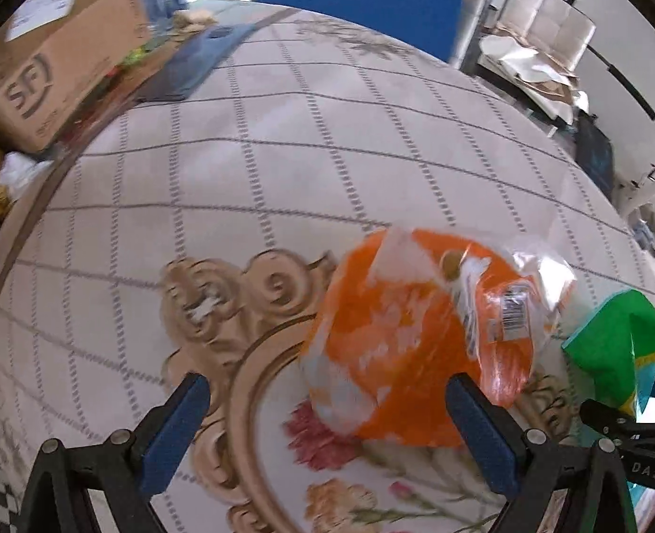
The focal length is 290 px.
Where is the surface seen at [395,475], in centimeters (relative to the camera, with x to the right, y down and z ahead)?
(3.7, 11.0, 12.2)

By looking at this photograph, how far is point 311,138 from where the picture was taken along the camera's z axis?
19.0 centimetres

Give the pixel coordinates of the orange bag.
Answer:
[418, 348]

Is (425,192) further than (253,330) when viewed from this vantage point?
Yes

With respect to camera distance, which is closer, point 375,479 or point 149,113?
point 375,479

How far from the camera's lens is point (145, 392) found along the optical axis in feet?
0.437

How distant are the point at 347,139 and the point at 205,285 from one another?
0.135 metres

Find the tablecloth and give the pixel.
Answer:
[276,159]

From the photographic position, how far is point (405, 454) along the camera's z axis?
0.125 metres

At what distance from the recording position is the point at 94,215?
17.1cm

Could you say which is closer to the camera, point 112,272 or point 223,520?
point 223,520

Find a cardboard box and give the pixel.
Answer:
[58, 59]

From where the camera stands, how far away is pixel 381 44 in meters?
0.237

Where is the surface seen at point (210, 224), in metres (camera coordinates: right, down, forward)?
(-0.072, -0.027, 0.168)

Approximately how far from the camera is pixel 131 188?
17.8 centimetres

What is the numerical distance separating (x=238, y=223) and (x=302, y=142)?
2.88 inches

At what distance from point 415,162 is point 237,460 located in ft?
0.705

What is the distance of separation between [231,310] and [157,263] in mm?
61

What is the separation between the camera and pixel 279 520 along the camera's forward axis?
0.367 ft

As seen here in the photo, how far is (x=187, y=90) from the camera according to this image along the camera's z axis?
20.8 cm
